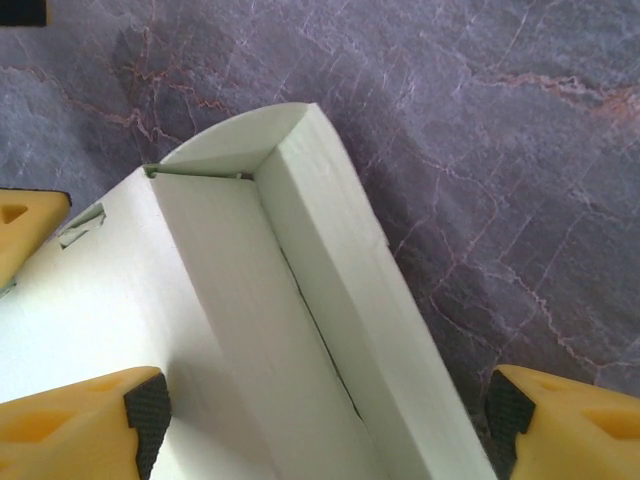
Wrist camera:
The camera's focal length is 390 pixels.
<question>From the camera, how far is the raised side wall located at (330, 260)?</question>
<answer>It's about 10.3cm away.</answer>
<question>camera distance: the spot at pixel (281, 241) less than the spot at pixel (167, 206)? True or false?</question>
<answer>False</answer>
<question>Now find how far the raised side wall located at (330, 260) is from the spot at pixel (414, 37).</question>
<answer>About 6.2cm, straight-line.</answer>
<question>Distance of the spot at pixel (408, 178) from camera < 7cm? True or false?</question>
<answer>False</answer>
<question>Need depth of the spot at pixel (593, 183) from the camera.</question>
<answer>The camera is 8.9cm from the spot at pixel (593, 183).</answer>
